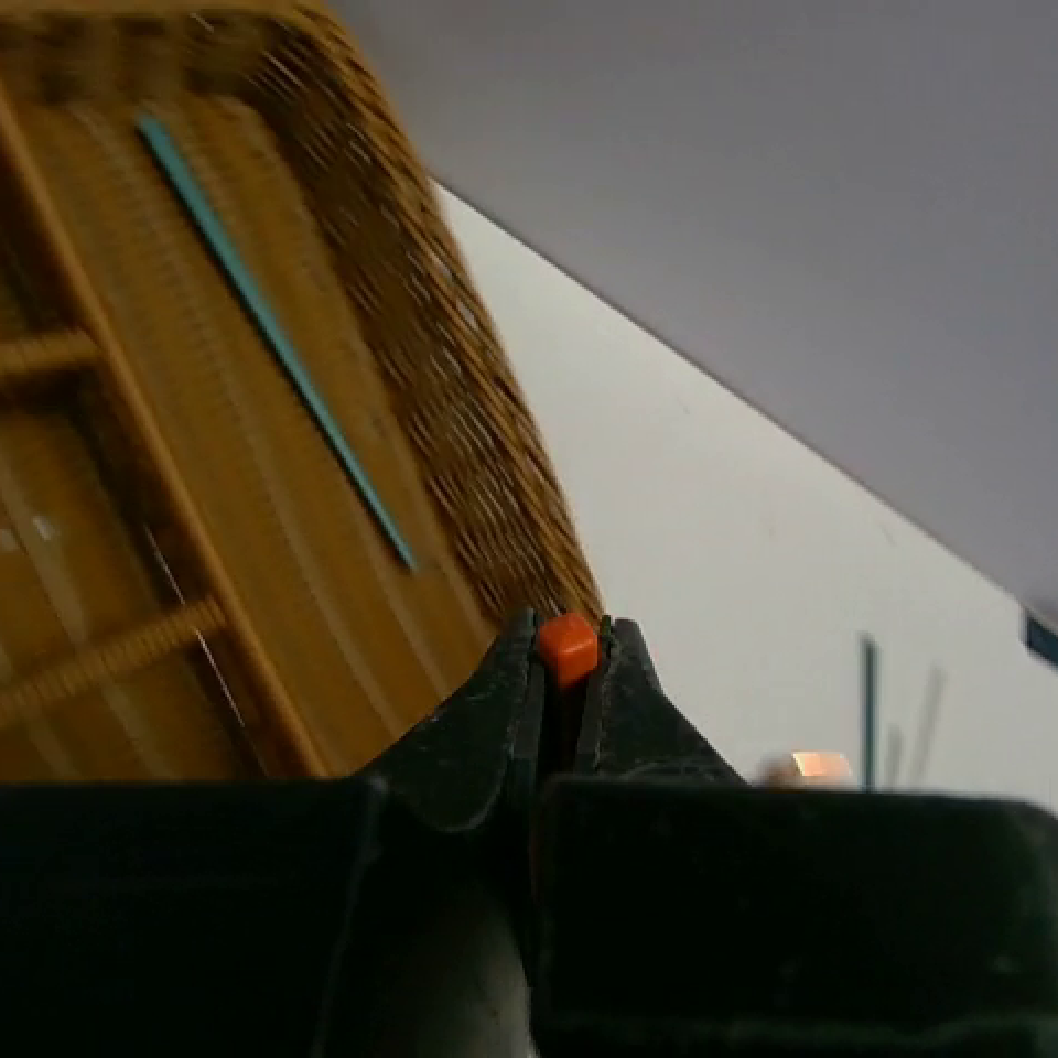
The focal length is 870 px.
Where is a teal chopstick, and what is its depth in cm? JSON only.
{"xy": [170, 159], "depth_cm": 30.8}
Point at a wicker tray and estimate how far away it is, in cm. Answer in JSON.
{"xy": [166, 589], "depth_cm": 29.0}
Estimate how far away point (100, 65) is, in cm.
27.7
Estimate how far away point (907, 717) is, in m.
0.587
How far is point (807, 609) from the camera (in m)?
0.533
